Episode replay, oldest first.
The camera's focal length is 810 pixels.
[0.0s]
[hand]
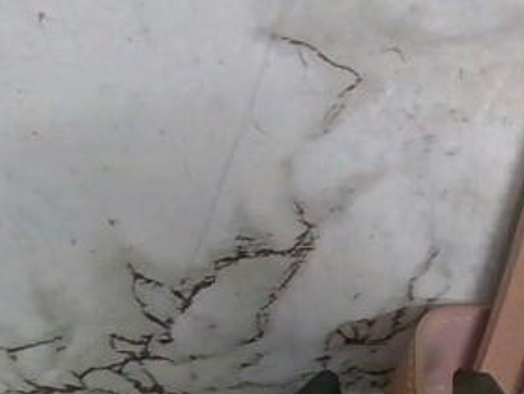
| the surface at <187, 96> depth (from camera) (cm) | 12.8 |
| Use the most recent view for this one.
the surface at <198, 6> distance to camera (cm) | 12.3 |
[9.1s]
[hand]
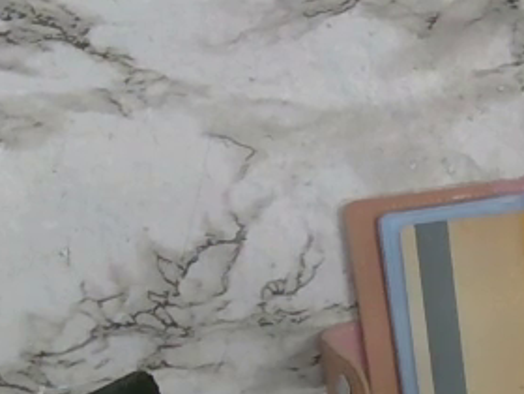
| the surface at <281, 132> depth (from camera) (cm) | 28.8 |
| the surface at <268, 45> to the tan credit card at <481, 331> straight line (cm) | 12.6 |
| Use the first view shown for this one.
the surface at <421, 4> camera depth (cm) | 12.8 |
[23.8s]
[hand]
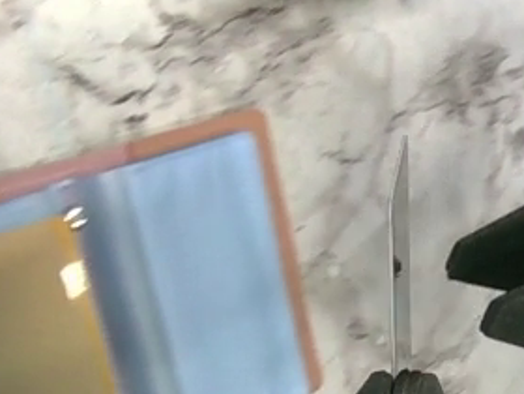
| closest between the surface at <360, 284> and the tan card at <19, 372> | tan card at <19, 372> |
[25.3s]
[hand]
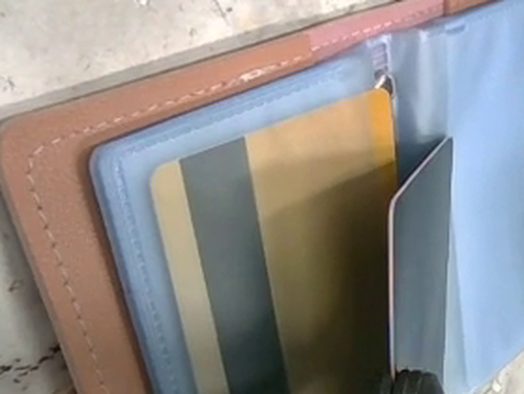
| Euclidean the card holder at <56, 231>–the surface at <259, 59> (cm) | 4.5 |
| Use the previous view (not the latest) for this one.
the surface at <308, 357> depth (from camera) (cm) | 29.0 |
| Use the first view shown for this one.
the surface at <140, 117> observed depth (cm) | 12.8 |
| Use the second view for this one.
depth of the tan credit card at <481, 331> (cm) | 28.8 |
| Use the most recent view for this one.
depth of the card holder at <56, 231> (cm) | 12.4 |
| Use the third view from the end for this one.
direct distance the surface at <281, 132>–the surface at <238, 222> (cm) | 3.4 |
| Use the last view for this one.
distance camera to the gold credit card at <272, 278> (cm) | 14.6 |
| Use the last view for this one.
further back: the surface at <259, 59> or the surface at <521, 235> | surface at <521, 235> |
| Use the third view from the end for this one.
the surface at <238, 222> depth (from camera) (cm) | 28.4 |
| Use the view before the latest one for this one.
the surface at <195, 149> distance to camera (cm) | 25.4 |
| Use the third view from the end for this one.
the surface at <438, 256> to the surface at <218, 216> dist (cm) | 7.8 |
